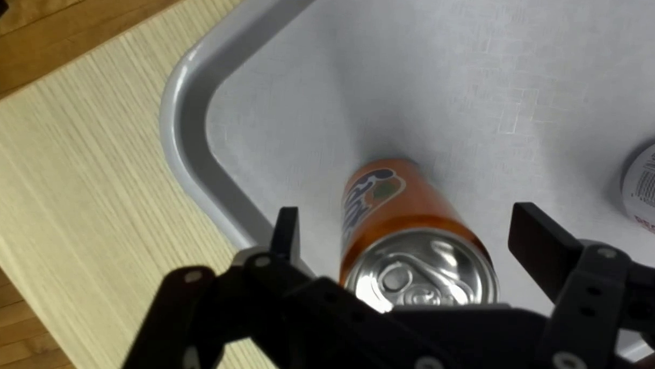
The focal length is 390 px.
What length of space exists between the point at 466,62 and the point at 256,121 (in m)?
0.12

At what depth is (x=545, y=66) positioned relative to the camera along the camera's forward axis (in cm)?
21.0

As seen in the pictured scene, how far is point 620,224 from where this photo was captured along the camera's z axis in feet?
0.76

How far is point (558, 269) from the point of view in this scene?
0.12 metres

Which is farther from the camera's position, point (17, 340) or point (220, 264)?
point (17, 340)

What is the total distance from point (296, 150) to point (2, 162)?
18.4 cm

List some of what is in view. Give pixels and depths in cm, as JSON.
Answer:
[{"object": "orange Fanta can", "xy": [393, 207], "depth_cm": 14.9}]

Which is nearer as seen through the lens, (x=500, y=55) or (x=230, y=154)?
(x=500, y=55)

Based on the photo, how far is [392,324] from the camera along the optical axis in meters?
0.08

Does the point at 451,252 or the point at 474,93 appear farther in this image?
the point at 474,93

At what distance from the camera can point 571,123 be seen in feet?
0.71

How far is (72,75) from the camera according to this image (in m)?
0.23

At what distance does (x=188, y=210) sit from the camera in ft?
0.81

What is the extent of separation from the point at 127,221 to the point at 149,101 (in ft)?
0.26

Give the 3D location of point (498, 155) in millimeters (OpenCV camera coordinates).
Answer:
(98, -17, 225)

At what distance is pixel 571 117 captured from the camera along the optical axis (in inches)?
8.52

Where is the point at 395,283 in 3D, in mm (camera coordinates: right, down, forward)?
(24, 34, 137)

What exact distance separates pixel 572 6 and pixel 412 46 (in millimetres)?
83
